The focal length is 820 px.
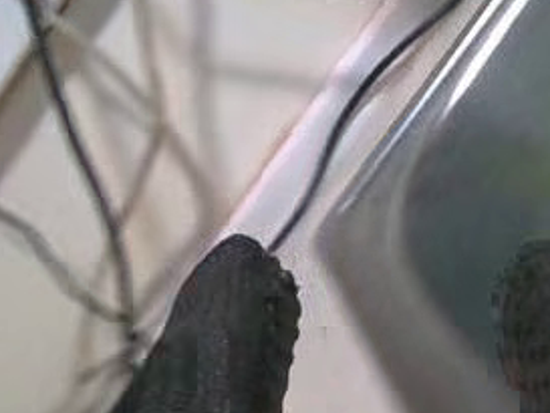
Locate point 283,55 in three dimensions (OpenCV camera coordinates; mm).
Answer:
(6, -97, 534)

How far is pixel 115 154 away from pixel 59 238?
0.07 m

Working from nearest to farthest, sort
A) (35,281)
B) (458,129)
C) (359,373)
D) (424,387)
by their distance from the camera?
(424,387)
(359,373)
(458,129)
(35,281)

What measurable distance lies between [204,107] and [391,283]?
22.0 cm

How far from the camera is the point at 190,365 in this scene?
7.3 cm

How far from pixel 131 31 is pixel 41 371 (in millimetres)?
233

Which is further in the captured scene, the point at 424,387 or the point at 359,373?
the point at 359,373

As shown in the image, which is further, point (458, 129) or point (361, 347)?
point (458, 129)

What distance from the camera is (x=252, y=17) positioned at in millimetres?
526

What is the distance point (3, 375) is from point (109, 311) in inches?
3.54

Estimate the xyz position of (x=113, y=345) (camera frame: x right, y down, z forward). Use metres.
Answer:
(-0.107, 0.094, 0.546)

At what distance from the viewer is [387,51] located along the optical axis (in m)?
0.52

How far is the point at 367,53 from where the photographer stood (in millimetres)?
531

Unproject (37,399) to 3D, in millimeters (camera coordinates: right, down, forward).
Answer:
(-161, 132, 558)

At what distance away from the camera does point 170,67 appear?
52.8 centimetres

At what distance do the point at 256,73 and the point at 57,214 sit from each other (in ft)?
0.51

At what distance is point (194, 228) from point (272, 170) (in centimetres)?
6.6

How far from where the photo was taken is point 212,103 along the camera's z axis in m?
0.54

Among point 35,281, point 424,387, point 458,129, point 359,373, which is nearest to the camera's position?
point 424,387

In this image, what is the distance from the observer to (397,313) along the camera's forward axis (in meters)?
0.34

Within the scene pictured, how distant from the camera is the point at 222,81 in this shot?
1.756 feet

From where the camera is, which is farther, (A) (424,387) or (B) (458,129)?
(B) (458,129)

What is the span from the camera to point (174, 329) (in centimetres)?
8.2
